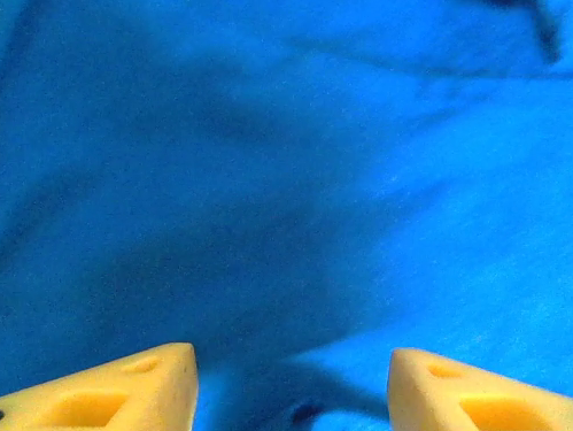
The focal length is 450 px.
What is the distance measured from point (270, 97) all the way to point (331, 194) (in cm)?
2.5

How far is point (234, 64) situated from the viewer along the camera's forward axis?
0.306 feet

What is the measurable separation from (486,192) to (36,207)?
101mm

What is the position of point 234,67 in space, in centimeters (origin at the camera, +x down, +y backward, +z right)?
(-3.1, -9.3, -1.1)

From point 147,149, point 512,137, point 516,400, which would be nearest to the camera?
point 516,400

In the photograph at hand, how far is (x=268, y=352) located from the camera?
101 millimetres

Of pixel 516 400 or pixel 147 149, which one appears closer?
pixel 516 400

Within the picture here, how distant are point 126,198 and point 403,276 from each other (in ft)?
0.214

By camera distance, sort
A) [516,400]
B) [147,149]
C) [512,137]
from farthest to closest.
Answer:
1. [512,137]
2. [147,149]
3. [516,400]

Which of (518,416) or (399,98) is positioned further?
(399,98)

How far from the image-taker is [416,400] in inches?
3.03

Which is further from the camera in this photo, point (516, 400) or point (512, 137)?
point (512, 137)

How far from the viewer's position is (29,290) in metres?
0.088

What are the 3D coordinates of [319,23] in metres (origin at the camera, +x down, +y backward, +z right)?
(-0.042, -0.097, 0.007)

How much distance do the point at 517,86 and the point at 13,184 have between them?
0.377ft

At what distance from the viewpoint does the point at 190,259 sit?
0.313ft

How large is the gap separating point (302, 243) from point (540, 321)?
70mm

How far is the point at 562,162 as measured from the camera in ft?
0.381

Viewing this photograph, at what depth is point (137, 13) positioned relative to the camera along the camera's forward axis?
8.7 centimetres

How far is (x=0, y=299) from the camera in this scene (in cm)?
8.7

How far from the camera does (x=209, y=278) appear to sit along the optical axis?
0.317ft

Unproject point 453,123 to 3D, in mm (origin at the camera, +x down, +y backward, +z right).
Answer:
(-22, -107, 40)
